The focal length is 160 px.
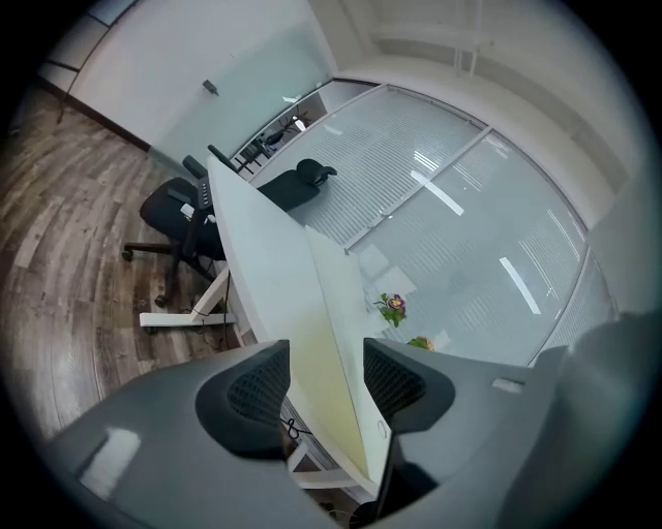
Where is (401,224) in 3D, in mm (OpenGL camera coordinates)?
(358, 191, -719)

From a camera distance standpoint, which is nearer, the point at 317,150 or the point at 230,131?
the point at 317,150

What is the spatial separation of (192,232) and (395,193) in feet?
3.211

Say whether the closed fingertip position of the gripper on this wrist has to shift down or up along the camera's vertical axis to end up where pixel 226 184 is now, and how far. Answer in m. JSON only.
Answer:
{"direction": "up", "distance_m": 0.242}

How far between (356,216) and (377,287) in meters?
0.389

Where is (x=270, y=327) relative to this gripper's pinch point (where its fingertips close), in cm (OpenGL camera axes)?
(-7.2, -1.6, -4.4)

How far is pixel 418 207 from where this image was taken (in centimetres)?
70.7

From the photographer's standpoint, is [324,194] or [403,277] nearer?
[403,277]

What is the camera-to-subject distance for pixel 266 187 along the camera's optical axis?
0.942 metres

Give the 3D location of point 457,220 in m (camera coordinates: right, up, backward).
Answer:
(0.631, 0.210, -0.625)

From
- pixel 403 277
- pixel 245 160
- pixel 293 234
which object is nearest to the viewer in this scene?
pixel 293 234

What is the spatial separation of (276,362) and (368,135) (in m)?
1.315

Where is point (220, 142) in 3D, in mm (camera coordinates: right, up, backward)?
(-1341, 1497, -1385)

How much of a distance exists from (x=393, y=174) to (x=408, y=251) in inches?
18.58

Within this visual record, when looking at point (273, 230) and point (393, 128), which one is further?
point (393, 128)

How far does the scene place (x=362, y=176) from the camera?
852mm

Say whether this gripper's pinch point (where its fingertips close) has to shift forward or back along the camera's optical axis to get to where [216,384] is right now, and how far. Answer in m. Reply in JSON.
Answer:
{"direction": "back", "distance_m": 0.061}

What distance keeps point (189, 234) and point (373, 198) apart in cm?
89.7

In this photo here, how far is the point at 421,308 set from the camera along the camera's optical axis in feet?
2.022

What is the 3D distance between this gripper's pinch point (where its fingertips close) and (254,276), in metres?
0.140

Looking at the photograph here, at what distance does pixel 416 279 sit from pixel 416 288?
0.138 ft

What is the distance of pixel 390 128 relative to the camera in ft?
2.846

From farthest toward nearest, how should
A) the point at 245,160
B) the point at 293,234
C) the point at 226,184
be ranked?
the point at 245,160, the point at 293,234, the point at 226,184

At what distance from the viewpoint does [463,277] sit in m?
0.574

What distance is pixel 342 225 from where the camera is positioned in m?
0.819

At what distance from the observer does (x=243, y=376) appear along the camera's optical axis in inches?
2.40

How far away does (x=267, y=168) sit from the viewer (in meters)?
1.183
